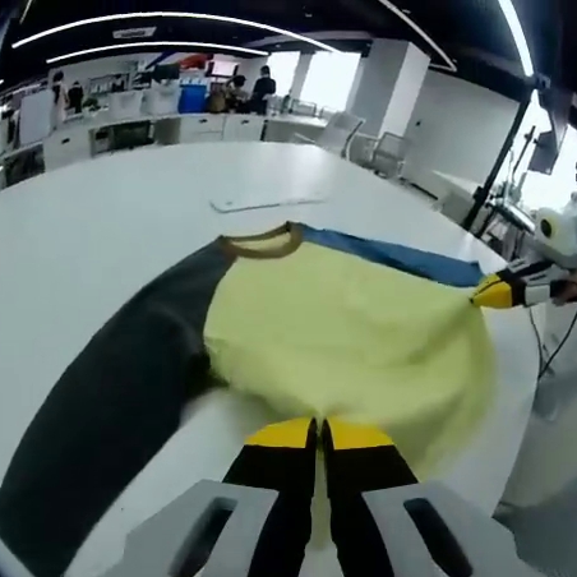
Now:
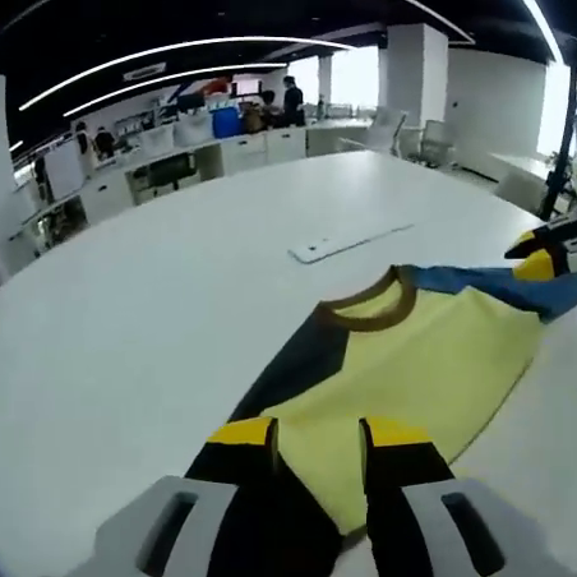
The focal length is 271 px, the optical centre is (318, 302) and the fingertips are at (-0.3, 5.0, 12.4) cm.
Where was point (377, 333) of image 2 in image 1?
[258, 261]
